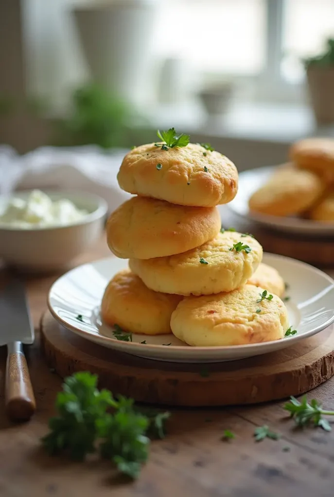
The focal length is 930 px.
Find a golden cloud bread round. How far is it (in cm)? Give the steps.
Pixel: (202, 267)
Opposite edges: (141, 277), (261, 256)
Size in pixels = sqrt((261 - 141)^2 + (277 - 256)^2) = 122 px
Physical size ≈ 8.6 cm
Distance from the camera = focal length * physical size / size in pixels = 930 * 8.6 / 122 = 65.6 cm
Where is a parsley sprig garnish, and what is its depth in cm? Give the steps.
Pixel: (100, 426)
Opposite edges: (56, 406), (148, 443)
Size in pixels = sqrt((148 - 56)^2 + (443 - 406)^2) = 99 px
Physical size ≈ 6.1 cm
Distance from the camera = focal length * physical size / size in pixels = 930 * 6.1 / 99 = 57.3 cm
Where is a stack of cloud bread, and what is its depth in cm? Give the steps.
Pixel: (187, 253)
Opposite edges: (143, 146), (226, 344)
Size in pixels = sqrt((226 - 143)^2 + (344 - 146)^2) = 215 px
Physical size ≈ 15.2 cm
Distance from the camera = focal length * physical size / size in pixels = 930 * 15.2 / 215 = 65.7 cm
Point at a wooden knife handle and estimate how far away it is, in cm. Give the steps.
Pixel: (18, 386)
Opposite edges: (15, 342), (21, 420)
Size in pixels = sqrt((21 - 15)^2 + (420 - 342)^2) = 78 px
Physical size ≈ 5.2 cm
Distance from the camera = focal length * physical size / size in pixels = 930 * 5.2 / 78 = 62.0 cm
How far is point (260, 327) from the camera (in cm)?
62.3
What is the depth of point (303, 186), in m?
0.934
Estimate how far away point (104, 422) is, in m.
0.559
